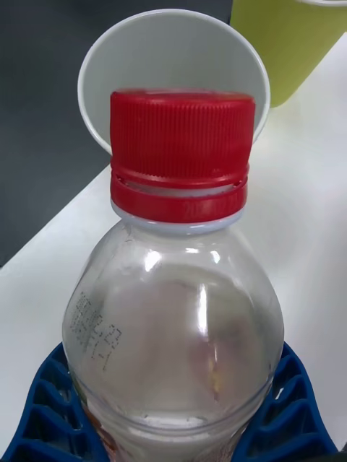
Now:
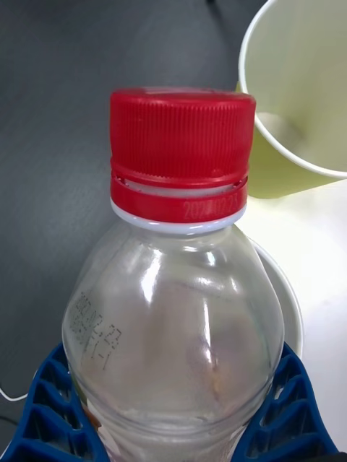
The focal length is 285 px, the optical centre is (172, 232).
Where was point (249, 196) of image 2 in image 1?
hidden
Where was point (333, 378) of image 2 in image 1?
[305, 264]
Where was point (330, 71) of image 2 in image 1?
out of view
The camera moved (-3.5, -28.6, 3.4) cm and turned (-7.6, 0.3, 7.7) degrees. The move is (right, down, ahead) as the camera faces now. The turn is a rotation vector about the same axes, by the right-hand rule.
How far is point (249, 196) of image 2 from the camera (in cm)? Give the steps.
In image 1: hidden, so can't triangulate
Depth ≈ 50.0 cm
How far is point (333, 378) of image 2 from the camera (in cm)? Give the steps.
In image 1: (305, 264)
Lens distortion: small
Corrected for the turn = (305, 264) rotated by (7.6, -0.3, -7.7) degrees = (303, 208)
Disparity in y = 208 - 378 = -170 px
Pixels from centre = 208 - 232 = -24 px
Depth = (focal length × move down - pixels from centre × move ahead) / disparity = (285 × (-28.6) - (-24) × 3.4) / (-170) = (-8151 - (-81.6)) / (-170) = -8069.4 / (-170) = 47.5 cm
